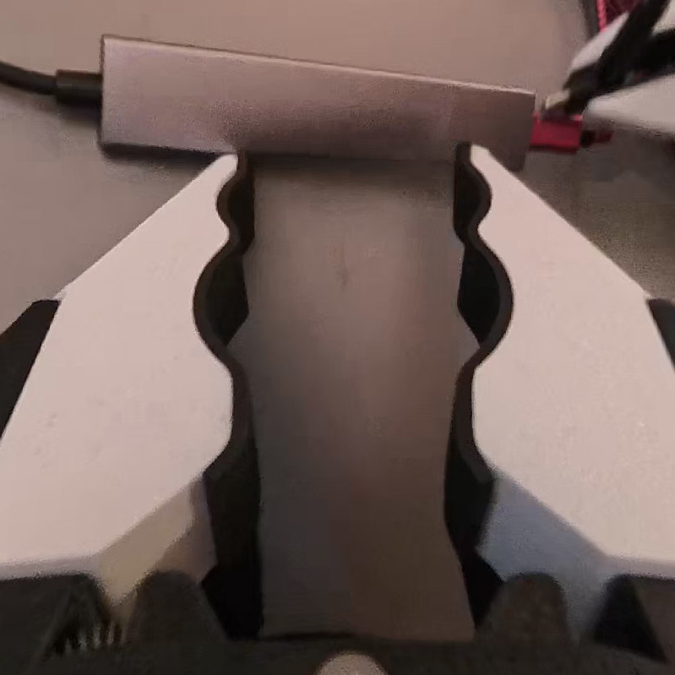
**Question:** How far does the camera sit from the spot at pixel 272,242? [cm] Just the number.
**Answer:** 15.5

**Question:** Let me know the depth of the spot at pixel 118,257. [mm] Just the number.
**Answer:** 101

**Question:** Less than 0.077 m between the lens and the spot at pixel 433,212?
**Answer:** no

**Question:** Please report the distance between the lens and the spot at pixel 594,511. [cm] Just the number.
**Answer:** 6.9

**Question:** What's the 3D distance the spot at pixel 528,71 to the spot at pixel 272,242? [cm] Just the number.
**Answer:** 10.8

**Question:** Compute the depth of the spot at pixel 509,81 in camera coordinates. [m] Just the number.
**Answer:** 0.197

